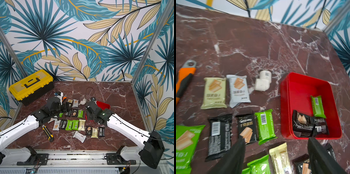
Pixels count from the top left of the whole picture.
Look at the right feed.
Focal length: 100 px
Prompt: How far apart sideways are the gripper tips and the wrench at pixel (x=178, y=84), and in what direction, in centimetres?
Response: Left: 22.5 centimetres.

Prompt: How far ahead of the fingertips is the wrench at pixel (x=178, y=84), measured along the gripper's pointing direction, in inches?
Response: Approx. 5.5 inches.

